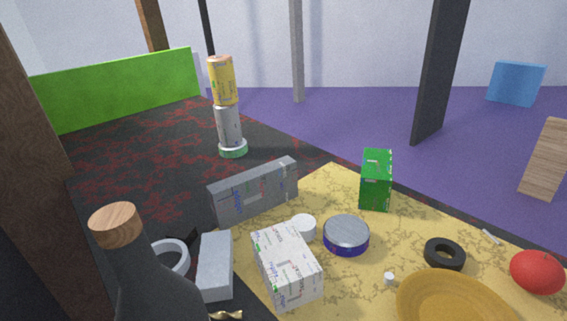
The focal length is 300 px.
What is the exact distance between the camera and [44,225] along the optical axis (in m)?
0.837

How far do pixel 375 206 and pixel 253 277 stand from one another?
28.9 cm

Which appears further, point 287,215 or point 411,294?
point 287,215

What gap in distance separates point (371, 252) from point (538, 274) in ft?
0.766

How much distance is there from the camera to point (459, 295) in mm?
448

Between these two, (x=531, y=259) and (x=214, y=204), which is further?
(x=214, y=204)

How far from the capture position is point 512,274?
45.3 centimetres

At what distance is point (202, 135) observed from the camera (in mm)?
1016

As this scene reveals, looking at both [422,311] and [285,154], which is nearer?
[422,311]

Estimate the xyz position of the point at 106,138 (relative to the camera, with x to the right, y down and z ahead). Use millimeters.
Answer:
(-627, -79, 1052)

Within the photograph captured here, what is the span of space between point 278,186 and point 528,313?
1.481 ft

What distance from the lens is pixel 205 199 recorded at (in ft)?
2.320

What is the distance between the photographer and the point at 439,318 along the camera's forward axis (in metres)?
0.423

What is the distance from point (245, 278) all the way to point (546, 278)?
1.462 feet

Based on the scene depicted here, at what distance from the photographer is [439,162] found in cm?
208.6

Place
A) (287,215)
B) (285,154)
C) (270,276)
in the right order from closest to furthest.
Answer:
(270,276) < (287,215) < (285,154)

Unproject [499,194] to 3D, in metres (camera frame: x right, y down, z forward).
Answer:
(1.276, 0.203, 1.752)

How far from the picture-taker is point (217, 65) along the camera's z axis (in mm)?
732

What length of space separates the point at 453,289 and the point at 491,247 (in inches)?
5.40

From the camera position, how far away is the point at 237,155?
85.8 centimetres

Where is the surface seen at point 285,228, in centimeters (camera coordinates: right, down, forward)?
(0.3, 11.8, 51.5)

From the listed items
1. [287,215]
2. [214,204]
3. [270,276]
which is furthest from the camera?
[287,215]

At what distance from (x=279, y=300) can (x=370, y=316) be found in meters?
0.136
